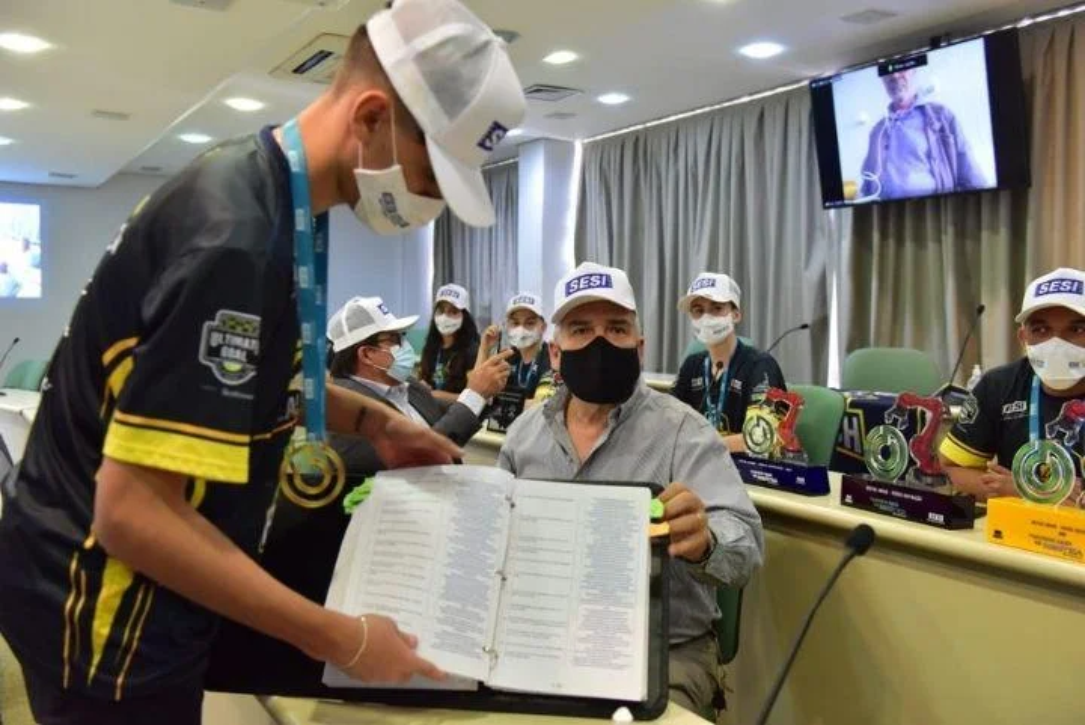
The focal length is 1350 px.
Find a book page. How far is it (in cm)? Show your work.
Location: (428, 562)
Endpoints: (413, 683), (442, 466)
Size in pixels = √((442 − 413)² + (683 − 466)²) = 219 px
Real size ≈ 28.7 cm
Distance = focal length × real size ÷ size in pixels = 1350 × 28.7 ÷ 219 = 176.9 cm
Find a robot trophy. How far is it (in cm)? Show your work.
Location: (1045, 492)
Endpoints: (1031, 550), (1067, 401)
Size in pixels = √((1067 − 1031)² + (550 − 401)²) = 153 px
Real size ≈ 26.4 cm
Distance = focal length × real size ÷ size in pixels = 1350 × 26.4 ÷ 153 = 232.9 cm
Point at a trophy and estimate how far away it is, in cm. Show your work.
Location: (907, 469)
Endpoints: (894, 401), (926, 523)
Size in pixels = √((926 − 894)² + (523 − 401)²) = 126 px
Real size ≈ 24.4 cm
Distance = focal length × real size ÷ size in pixels = 1350 × 24.4 ÷ 126 = 261.4 cm
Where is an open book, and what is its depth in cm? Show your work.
Location: (504, 578)
Endpoints: (344, 541), (645, 611)
Size in pixels = √((645 − 344)² + (611 − 541)²) = 309 px
Real size ≈ 40.6 cm
Distance = focal length × real size ÷ size in pixels = 1350 × 40.6 ÷ 309 = 177.4 cm
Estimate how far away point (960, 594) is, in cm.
235.3
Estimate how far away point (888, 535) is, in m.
2.45
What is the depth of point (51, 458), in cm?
157.2
